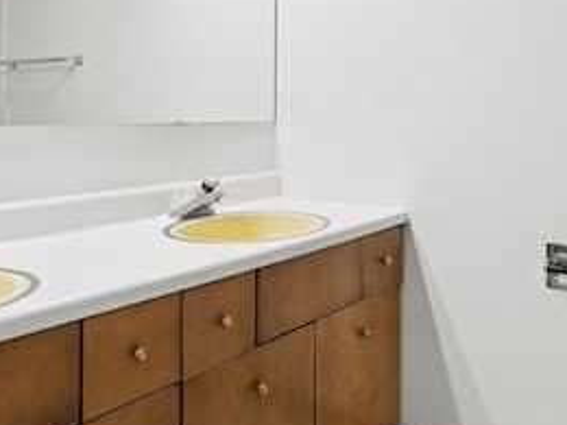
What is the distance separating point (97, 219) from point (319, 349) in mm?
729

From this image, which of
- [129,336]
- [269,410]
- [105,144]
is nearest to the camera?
[129,336]

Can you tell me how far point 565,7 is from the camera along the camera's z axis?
1663 mm

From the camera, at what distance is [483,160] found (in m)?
1.89

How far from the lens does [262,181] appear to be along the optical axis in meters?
2.36

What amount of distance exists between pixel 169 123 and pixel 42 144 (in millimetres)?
456

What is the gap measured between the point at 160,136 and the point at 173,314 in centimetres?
91

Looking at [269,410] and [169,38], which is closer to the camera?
[269,410]

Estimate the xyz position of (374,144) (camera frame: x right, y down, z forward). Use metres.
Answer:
(0.31, -0.23, 2.12)

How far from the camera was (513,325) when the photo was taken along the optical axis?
190 cm

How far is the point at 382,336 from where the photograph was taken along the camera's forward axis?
2078mm

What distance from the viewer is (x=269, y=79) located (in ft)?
7.65

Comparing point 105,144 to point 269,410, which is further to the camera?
point 105,144

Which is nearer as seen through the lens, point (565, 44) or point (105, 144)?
point (565, 44)

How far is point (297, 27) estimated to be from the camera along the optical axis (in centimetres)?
224

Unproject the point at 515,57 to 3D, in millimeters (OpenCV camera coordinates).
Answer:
(678, -452, 1774)

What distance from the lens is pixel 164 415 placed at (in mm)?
1380

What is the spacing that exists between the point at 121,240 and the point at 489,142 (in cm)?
108

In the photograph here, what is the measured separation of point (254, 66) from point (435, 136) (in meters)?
0.74

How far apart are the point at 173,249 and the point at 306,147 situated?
87cm

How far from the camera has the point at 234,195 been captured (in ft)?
7.48

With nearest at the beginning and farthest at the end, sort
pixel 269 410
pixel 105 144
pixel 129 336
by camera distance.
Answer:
pixel 129 336 < pixel 269 410 < pixel 105 144

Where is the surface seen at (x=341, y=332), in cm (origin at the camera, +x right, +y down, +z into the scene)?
(17, 33, 188)
